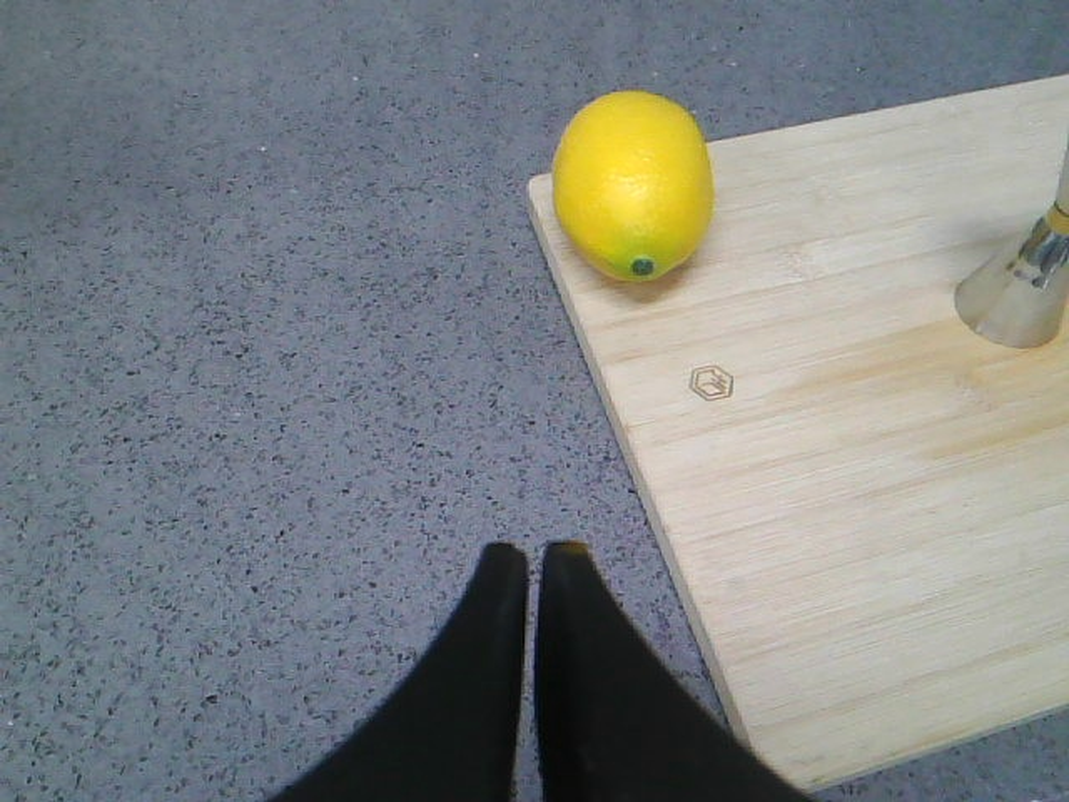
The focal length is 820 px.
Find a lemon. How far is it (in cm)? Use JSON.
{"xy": [632, 171], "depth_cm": 30.9}
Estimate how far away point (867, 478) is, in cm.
29.6
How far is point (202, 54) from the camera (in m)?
0.493
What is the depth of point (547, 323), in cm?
36.4
